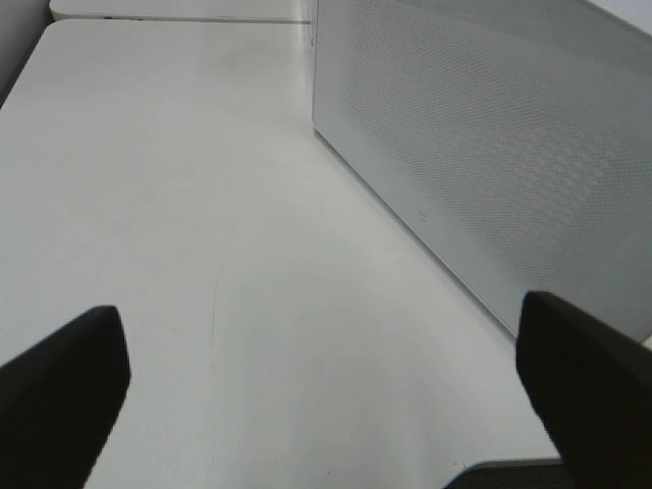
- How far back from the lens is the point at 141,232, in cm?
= 45.0
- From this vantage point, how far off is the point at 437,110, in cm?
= 36.2
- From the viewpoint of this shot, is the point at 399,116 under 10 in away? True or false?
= false
